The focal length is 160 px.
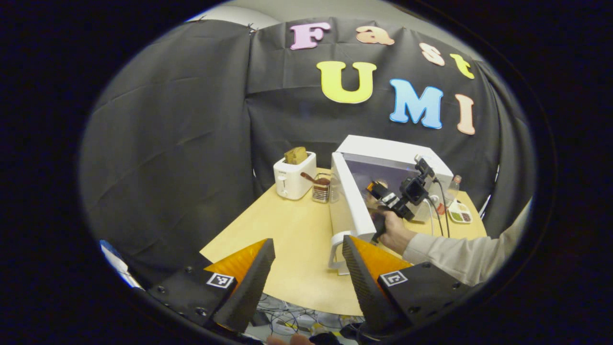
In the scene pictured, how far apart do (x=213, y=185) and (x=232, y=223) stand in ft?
1.332

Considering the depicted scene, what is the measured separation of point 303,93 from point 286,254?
93.9 cm

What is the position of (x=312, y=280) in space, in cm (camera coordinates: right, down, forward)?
(1.8, 33.2, 33.1)

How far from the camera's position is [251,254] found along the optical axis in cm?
10.4

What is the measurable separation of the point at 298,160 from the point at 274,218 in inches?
11.86

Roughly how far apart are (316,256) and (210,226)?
76.1cm

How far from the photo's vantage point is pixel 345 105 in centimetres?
81.7

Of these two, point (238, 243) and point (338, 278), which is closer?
point (338, 278)

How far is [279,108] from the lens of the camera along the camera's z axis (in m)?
0.886

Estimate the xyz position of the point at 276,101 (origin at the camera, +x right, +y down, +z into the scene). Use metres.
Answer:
(-0.192, -0.539, 0.862)

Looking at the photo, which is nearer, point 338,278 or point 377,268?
point 377,268

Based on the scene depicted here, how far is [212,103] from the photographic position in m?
0.671

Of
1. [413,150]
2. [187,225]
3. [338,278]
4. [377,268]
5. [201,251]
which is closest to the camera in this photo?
[377,268]

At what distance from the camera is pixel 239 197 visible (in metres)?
1.000

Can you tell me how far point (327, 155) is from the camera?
0.998m

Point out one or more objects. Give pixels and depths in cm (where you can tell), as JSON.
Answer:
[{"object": "open door", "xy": [352, 201], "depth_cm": 29.0}, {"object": "bench", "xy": [287, 239], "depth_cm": 47.9}, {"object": "sleeve", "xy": [459, 254]}]

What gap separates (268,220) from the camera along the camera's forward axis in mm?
569

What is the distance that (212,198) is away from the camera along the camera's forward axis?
31.72 inches
